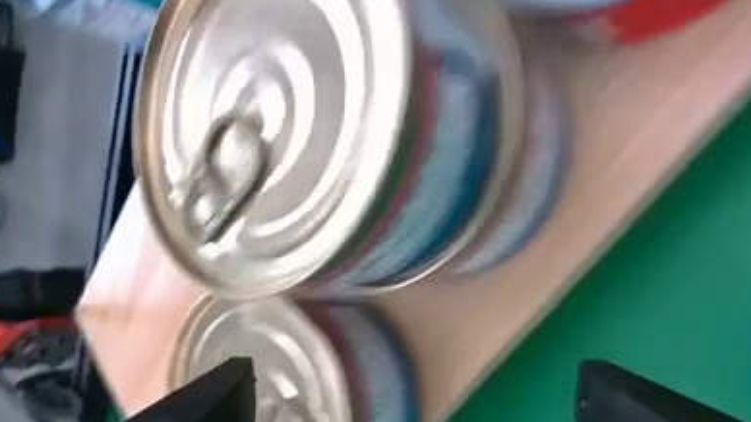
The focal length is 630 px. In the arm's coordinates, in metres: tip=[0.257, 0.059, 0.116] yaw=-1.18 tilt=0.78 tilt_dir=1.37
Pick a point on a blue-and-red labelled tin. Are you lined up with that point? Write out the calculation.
Blue-and-red labelled tin: pixel (523, 210)
Spot straight below the gripper: (627, 357)
Error right in the picture ≈ -0.008 m
Error up in the picture ≈ 0.042 m
Picture right, in the arm's axes = (cos(yaw), sin(yaw)) = (cos(-1.18), sin(-1.18)) = (0.381, -0.925)
Picture up, in the arm's axes = (-sin(yaw), cos(yaw)) = (0.925, 0.381)
Move = error right × picture right + error up × picture up = -0.008 × (0.381, -0.925) + 0.042 × (0.925, 0.381) = (0.036, 0.023) m
Goal = tip + move = (0.257, 0.059) + (0.036, 0.023) = (0.293, 0.082) m
Distance to move = √(0.036² + 0.023²) = 0.043 m
Lined up (within 0.02 m)? 0.043 ≥ 0.02, so no
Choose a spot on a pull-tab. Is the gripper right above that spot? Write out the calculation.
Pull-tab: pixel (210, 200)
Spot straight below the gripper: (627, 357)
Error right in the picture ≈ -0.060 m
Error up in the picture ≈ 0.042 m
Picture right, in the arm's axes = (cos(yaw), sin(yaw)) = (cos(-1.18), sin(-1.18)) = (0.381, -0.925)
Picture up, in the arm's axes = (-sin(yaw), cos(yaw)) = (0.925, 0.381)
Move = error right × picture right + error up × picture up = -0.060 × (0.381, -0.925) + 0.042 × (0.925, 0.381) = (0.016, 0.072) m
Goal = tip + move = (0.257, 0.059) + (0.016, 0.072) = (0.273, 0.131) m
Distance to move = √(0.016² + 0.072²) = 0.074 m
Lined up (within 0.02 m)? 0.074 ≥ 0.02, so no
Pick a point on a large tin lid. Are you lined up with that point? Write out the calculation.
Large tin lid: pixel (273, 84)
Spot straight below the gripper: (627, 357)
Error right in the picture ≈ -0.037 m
Error up in the picture ≈ 0.065 m
Picture right, in the arm's axes = (cos(yaw), sin(yaw)) = (cos(-1.18), sin(-1.18)) = (0.381, -0.925)
Picture up, in the arm's axes = (-sin(yaw), cos(yaw)) = (0.925, 0.381)
Move = error right × picture right + error up × picture up = -0.037 × (0.381, -0.925) + 0.065 × (0.925, 0.381) = (0.046, 0.059) m
Goal = tip + move = (0.257, 0.059) + (0.046, 0.059) = (0.303, 0.118) m
Distance to move = √(0.046² + 0.059²) = 0.075 m
Lined up (within 0.02 m)? 0.075 ≥ 0.02, so no
